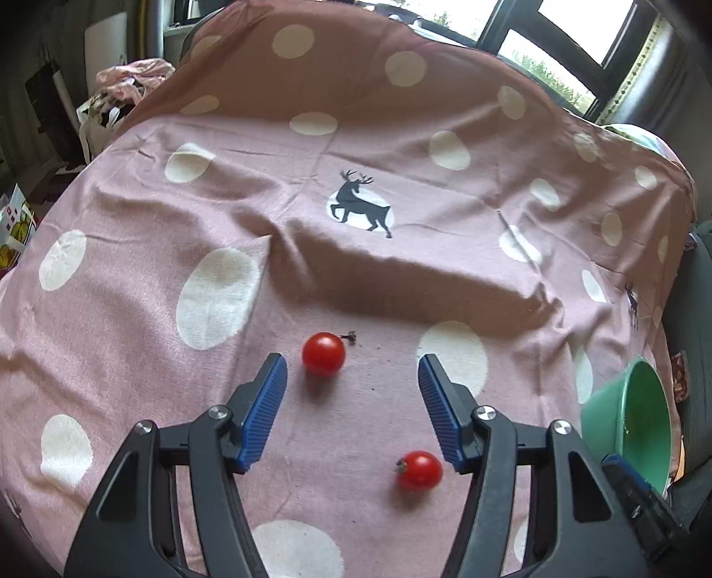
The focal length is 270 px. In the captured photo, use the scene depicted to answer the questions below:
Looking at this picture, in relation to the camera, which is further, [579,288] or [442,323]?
[579,288]

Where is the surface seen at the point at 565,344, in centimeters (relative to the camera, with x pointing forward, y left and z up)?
(19.6, -19.4, -5.0)

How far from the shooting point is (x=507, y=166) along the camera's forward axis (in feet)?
1.13

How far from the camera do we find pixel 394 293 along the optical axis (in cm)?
20.1

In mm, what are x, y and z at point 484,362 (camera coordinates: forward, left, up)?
(203, -106, -59)

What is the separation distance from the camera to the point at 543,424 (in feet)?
0.55

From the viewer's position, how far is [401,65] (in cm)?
31.0

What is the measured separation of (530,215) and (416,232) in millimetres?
216

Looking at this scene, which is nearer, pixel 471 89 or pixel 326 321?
pixel 326 321

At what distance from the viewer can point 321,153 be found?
0.29 m

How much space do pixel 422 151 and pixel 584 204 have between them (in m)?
0.35

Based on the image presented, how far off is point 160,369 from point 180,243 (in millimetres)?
98

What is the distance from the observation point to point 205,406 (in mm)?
115

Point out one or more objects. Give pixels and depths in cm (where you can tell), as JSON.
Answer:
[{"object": "cloth", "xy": [400, 147], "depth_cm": 31.7}, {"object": "green bowl", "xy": [645, 399]}]

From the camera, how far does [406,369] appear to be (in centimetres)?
18.6

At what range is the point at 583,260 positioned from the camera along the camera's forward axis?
342 mm

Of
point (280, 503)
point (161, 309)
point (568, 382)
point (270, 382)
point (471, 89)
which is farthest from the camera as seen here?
point (471, 89)

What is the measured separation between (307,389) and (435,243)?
175 mm
